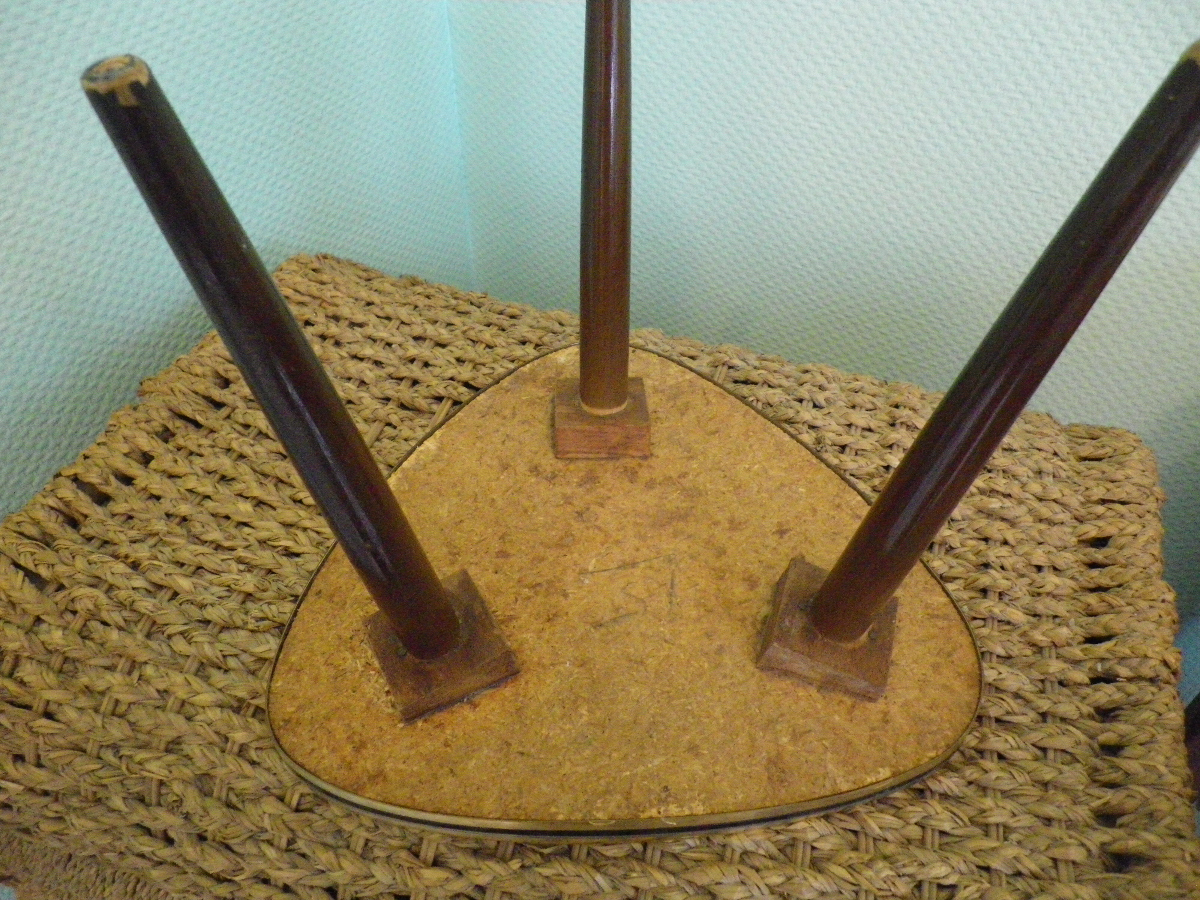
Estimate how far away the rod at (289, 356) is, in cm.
36.0
